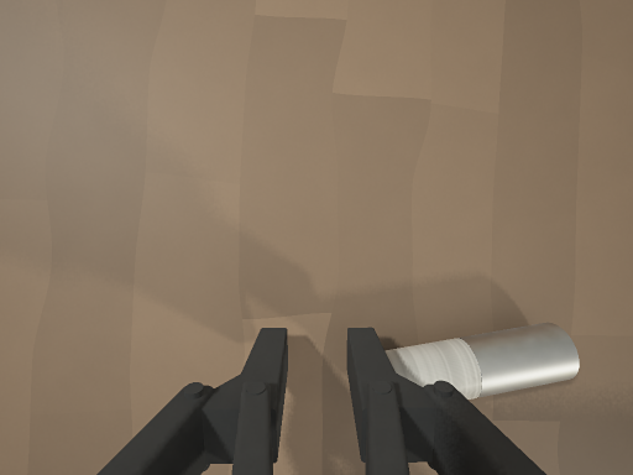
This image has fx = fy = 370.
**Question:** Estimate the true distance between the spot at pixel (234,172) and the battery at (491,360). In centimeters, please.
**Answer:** 11.2

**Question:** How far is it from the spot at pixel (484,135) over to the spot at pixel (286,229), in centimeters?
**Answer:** 8.8

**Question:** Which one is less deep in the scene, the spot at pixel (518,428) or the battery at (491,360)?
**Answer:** battery at (491,360)

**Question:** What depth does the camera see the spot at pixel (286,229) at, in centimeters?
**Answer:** 13.6

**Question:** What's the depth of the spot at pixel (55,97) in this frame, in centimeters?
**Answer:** 12.6

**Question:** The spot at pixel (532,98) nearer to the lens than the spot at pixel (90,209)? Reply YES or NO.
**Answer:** NO.

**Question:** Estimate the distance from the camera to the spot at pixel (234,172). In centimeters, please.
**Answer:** 13.3

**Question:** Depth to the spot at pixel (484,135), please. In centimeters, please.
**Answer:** 14.7

